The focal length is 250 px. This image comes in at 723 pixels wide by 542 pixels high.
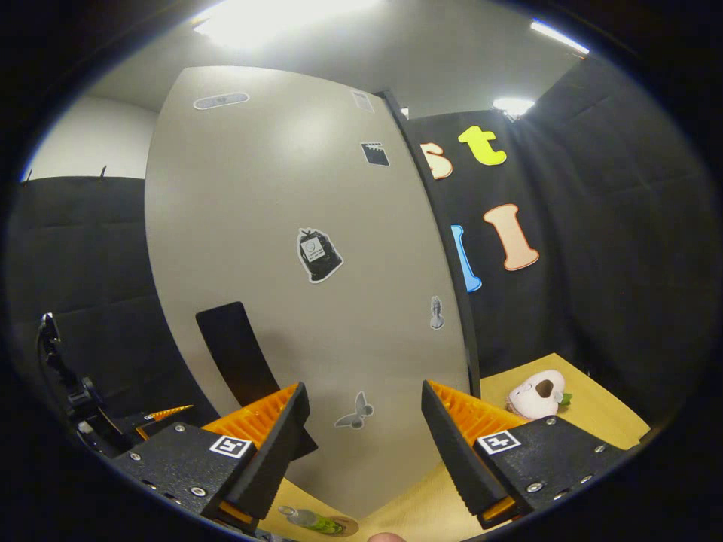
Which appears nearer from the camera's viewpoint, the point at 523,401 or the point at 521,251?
the point at 523,401

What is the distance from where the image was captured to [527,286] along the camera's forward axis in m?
0.812

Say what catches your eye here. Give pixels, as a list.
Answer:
- cabinet door (300,286)

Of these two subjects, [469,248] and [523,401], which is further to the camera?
[469,248]

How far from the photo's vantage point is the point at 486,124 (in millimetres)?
919

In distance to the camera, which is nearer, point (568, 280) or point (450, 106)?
point (568, 280)

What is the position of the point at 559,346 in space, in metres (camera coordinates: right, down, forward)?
(0.905, 0.383, 0.767)

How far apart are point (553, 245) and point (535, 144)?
0.551 m

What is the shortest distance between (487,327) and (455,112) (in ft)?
4.048

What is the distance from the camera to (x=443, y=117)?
3.200 ft

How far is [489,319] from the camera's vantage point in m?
0.830

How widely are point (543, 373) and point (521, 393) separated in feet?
0.340

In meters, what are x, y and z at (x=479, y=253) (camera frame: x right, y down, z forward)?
(0.458, -0.080, 0.856)

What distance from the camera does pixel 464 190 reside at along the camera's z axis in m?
0.903

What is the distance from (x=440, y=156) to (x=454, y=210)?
31.7 cm

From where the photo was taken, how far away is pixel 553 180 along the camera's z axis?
2.398 feet

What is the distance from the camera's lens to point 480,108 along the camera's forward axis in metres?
0.940

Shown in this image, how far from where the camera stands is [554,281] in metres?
0.790
